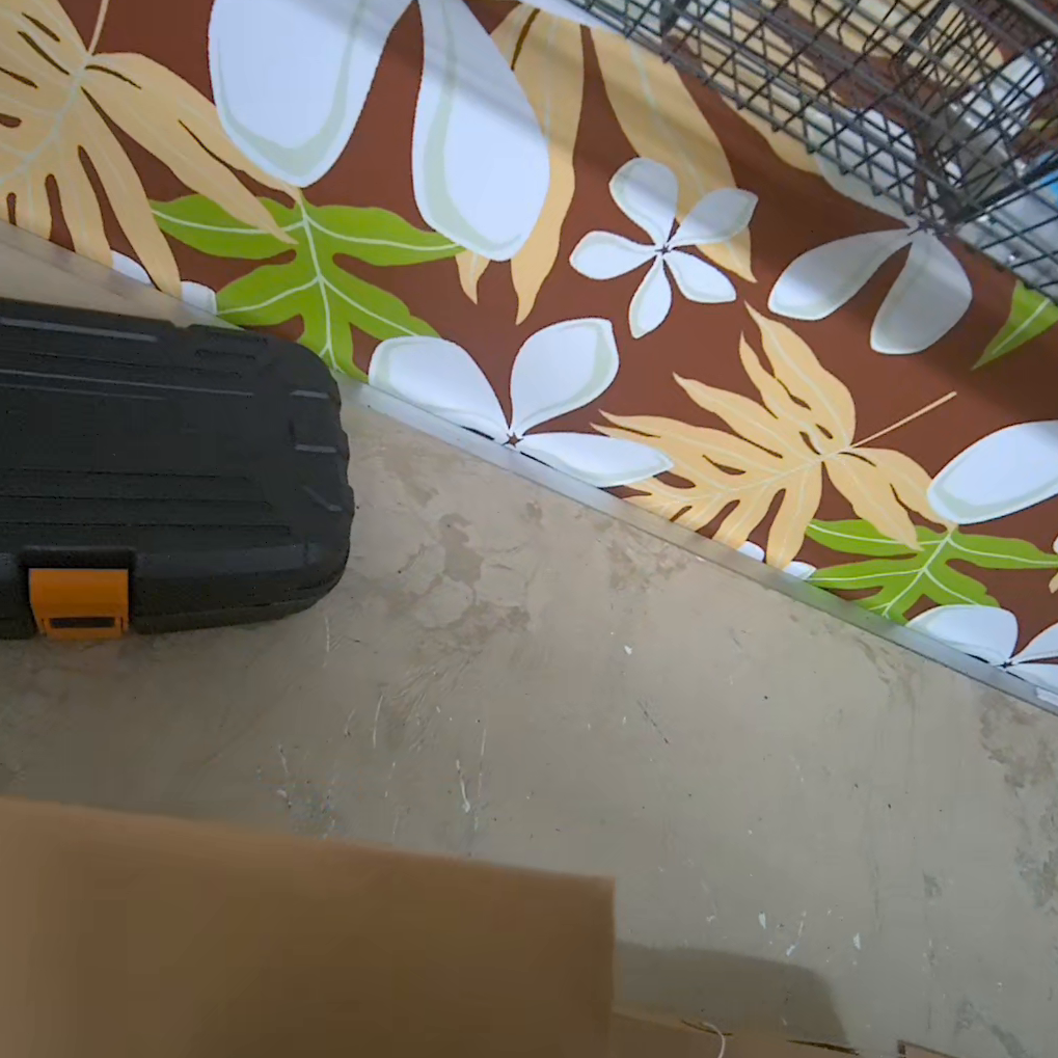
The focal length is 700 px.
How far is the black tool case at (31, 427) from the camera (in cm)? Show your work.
Physical size ≈ 13.8 cm
Edges: (3, 636), (48, 306)
Apparent size = √((48 − 3)² + (636 − 306)²) = 333 px
Distance from the camera = focal length × physical size ÷ apparent size = 700 × 13.8 ÷ 333 = 29.0 cm
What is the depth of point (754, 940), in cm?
38.8
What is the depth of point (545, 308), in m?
0.427
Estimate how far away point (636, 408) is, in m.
0.474
